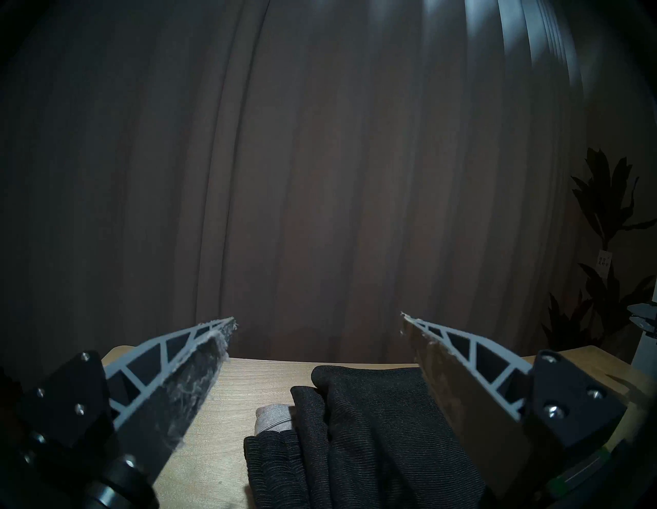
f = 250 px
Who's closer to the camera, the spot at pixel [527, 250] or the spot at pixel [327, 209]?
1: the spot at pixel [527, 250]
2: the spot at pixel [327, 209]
2
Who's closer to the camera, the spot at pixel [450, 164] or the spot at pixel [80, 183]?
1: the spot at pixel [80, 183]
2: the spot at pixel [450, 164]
1
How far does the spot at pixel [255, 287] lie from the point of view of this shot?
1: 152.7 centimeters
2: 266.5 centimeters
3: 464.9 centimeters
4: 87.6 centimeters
4
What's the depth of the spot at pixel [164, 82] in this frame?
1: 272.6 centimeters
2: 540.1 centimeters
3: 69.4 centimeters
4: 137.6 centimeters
3
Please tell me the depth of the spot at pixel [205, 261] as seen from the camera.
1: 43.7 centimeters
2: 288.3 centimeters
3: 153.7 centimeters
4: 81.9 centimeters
4
